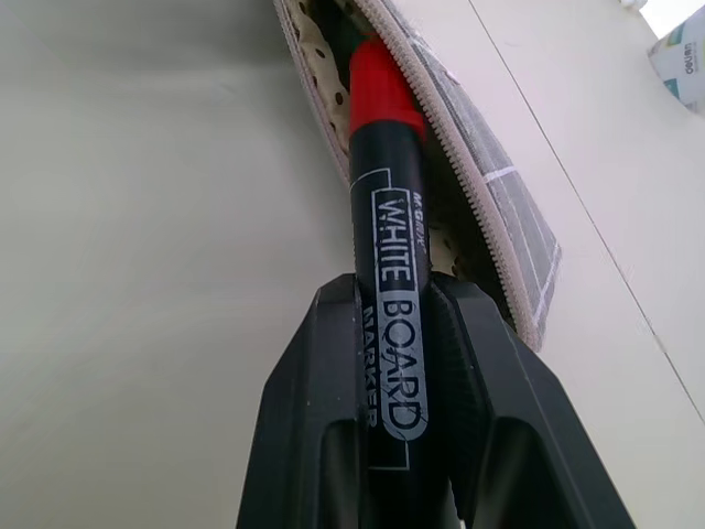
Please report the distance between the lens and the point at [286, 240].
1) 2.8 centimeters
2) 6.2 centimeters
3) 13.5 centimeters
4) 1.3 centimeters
3
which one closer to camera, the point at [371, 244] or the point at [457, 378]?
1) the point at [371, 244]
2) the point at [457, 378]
2
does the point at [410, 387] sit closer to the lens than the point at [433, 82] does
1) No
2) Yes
2
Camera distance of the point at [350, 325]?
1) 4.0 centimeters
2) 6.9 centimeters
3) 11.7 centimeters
2
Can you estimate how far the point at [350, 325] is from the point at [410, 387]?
1.5 centimeters
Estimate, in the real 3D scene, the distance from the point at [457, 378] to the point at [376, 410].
1.6 centimeters
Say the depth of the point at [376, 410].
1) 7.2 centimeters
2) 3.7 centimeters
1
